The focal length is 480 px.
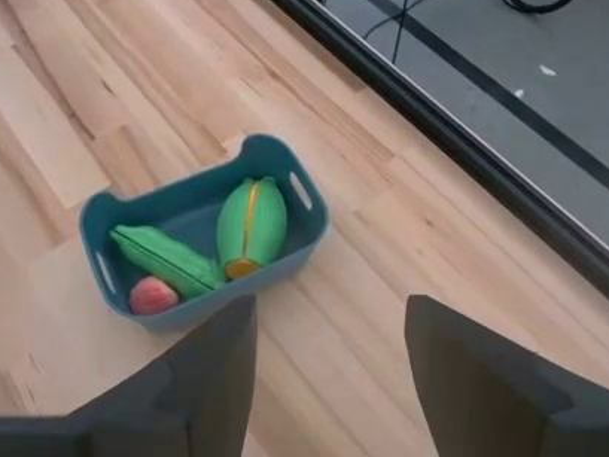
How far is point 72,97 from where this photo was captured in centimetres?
44.3

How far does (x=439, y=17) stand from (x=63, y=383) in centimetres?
188.8

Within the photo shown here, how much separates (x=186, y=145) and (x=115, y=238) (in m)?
0.122

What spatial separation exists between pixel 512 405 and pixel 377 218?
13.44 inches

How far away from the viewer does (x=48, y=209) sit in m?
0.385

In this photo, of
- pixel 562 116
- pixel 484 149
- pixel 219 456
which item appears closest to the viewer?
pixel 219 456

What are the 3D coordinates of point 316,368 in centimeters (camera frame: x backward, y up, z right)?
(-34.0, -9.9, 0.8)

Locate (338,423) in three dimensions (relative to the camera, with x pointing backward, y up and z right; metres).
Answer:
(-0.323, -0.131, 0.023)

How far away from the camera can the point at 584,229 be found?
398mm

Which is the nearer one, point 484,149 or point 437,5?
point 484,149

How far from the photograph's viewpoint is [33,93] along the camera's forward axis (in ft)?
1.450

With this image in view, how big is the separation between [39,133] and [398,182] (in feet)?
1.051

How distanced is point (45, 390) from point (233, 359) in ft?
1.004

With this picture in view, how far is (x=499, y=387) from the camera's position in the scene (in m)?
0.069

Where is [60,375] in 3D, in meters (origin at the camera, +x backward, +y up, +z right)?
(-0.324, -0.101, -0.167)

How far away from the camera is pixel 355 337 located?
1.159 ft

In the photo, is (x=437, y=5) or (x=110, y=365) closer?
(x=110, y=365)

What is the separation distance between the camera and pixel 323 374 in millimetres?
338

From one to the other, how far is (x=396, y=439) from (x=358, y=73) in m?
0.336

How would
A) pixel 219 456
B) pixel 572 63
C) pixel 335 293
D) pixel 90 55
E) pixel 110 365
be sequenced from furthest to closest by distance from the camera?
pixel 572 63 → pixel 90 55 → pixel 335 293 → pixel 110 365 → pixel 219 456

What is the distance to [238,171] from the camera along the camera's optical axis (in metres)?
0.381

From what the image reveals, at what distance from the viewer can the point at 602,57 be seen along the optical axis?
178.3cm

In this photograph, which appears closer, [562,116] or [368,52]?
[368,52]
